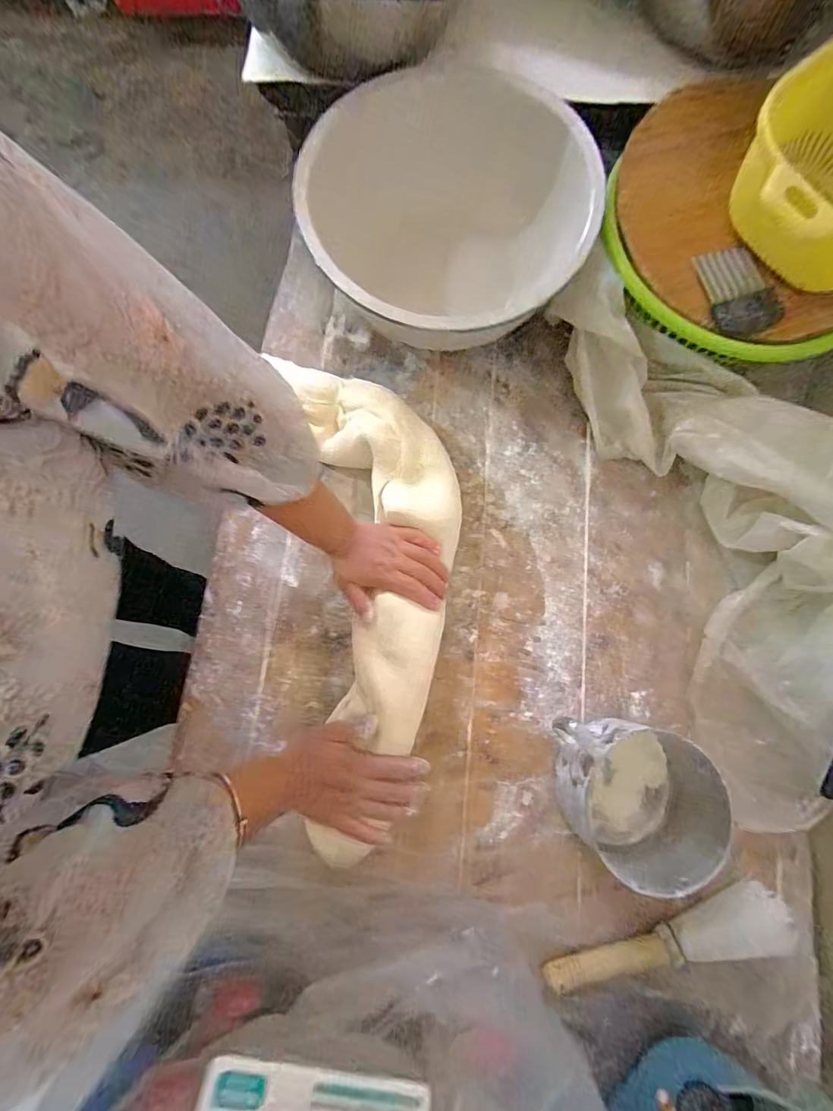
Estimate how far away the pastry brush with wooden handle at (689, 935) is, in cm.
44.1
